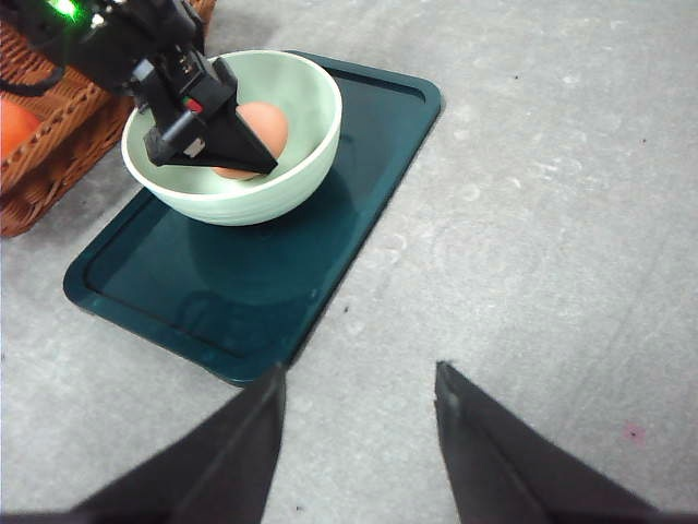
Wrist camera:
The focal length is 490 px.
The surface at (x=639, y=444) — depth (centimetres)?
23.5
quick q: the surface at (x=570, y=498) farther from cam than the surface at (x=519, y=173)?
no
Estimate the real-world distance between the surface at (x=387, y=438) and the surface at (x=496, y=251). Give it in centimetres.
13.0
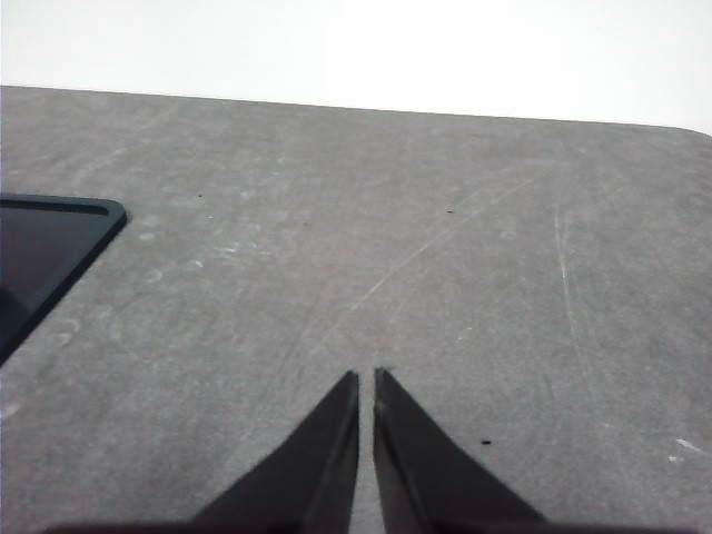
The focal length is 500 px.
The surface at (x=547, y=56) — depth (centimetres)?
65.3
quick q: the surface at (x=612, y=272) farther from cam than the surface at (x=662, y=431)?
yes
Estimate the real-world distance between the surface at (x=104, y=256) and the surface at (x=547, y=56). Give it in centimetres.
57.6
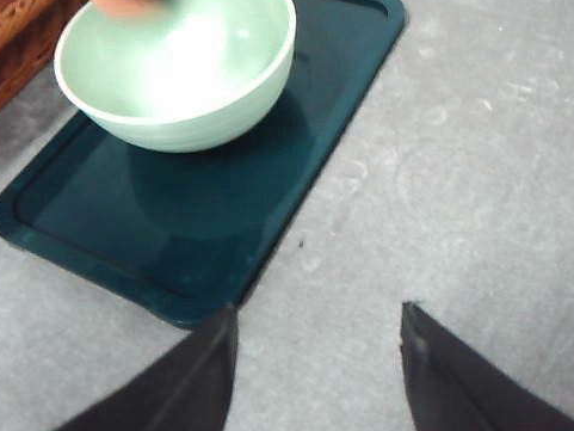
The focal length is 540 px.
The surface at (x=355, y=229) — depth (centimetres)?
29.0
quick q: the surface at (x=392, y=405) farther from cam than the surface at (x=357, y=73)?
no
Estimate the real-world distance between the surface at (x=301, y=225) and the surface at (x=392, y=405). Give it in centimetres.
10.4
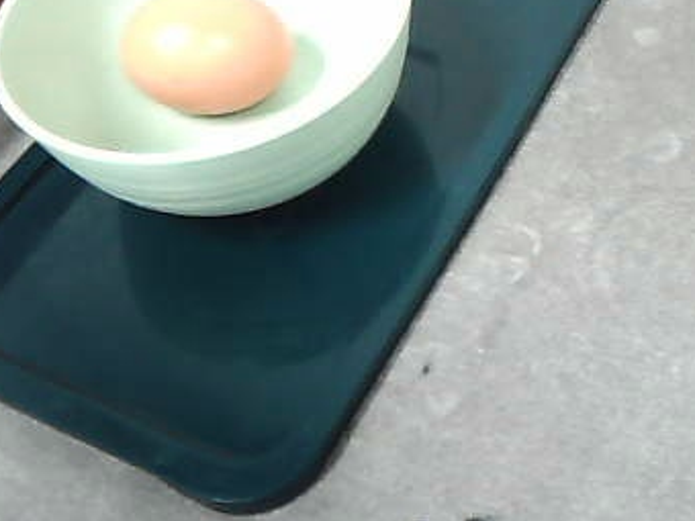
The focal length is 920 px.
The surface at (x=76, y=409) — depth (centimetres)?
28.8
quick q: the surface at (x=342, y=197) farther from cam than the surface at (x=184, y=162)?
yes
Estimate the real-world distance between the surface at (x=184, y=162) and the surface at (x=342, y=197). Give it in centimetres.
7.2
